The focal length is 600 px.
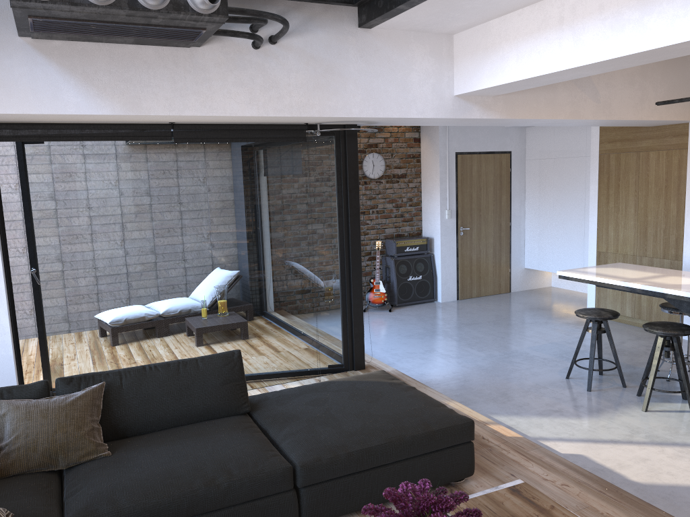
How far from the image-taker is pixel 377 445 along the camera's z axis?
9.52ft

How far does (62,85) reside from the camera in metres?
3.43

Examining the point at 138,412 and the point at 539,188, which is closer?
the point at 138,412

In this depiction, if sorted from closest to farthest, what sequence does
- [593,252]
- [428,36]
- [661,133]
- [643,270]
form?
[428,36]
[643,270]
[661,133]
[593,252]

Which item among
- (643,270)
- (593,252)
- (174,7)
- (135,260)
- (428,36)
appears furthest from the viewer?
(593,252)

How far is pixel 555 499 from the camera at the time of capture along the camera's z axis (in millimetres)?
2984

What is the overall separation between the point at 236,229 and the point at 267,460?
2.44 meters

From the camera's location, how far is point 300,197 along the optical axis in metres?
4.84

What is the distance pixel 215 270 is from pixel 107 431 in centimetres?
201

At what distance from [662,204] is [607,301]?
1.36 m

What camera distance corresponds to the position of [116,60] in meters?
3.53

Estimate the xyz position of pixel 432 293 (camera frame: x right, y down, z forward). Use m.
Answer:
(1.26, 0.37, 8.63)

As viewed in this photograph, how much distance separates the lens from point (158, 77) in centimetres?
365

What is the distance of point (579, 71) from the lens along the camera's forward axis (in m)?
3.68

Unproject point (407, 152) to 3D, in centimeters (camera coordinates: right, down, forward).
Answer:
(90, -166, 859)

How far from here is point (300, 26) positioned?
400 cm

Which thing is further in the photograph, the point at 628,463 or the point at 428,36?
the point at 428,36

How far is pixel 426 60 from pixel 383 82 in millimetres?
408

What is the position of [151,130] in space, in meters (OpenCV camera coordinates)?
(-1.33, -0.95, 4.11)

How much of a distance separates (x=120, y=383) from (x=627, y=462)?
306 centimetres

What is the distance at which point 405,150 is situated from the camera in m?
8.58

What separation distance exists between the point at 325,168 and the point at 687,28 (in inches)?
106

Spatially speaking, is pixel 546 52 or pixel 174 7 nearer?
pixel 174 7
